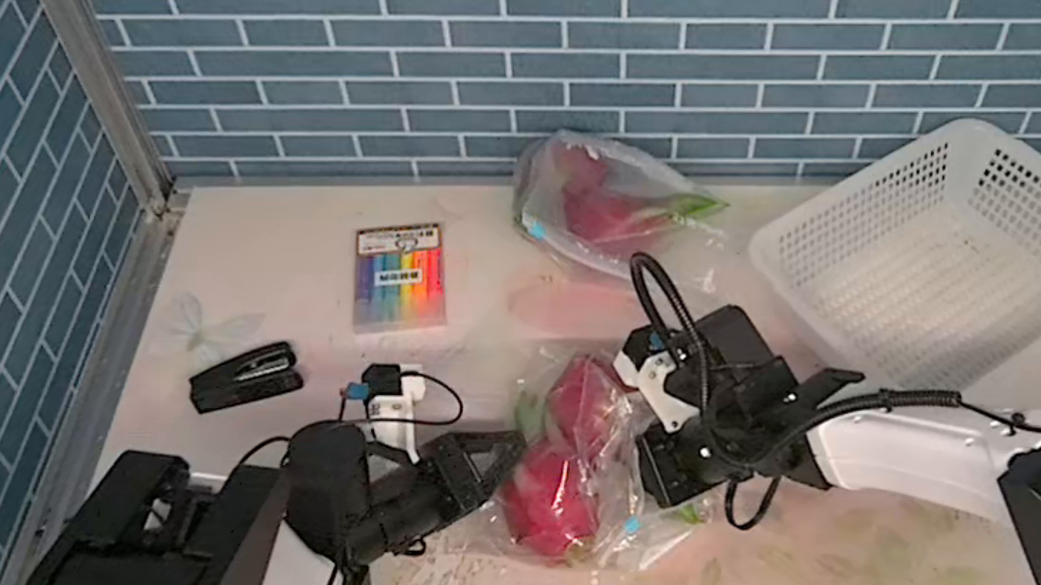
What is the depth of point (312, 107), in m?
1.187
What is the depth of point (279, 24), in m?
1.103
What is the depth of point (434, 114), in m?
1.200
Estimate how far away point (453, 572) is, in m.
0.927
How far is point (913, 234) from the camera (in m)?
1.175
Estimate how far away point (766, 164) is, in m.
1.256
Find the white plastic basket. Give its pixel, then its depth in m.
(953, 251), 1.171 m
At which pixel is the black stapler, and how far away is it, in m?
(266, 371), 1.043 m
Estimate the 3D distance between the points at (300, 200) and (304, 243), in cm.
6.5
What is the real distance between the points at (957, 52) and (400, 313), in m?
0.658
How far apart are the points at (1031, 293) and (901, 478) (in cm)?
57.4
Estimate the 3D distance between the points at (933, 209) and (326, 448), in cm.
73.4
